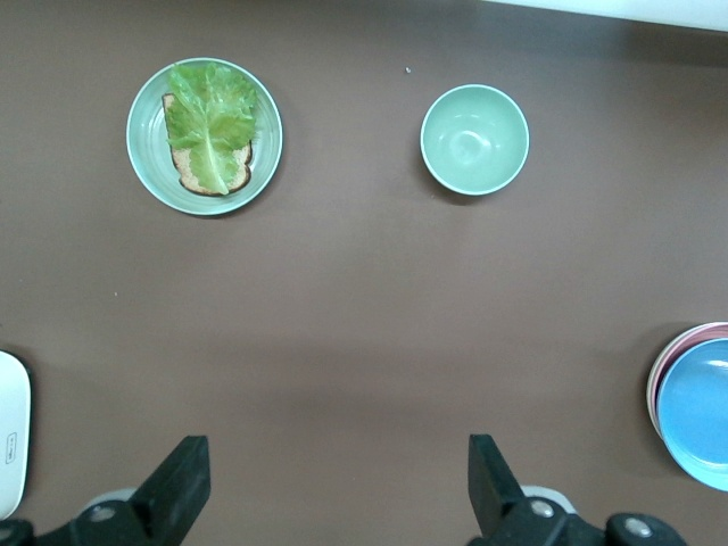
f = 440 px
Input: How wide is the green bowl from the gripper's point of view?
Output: about 135 mm
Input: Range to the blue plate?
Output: about 593 mm
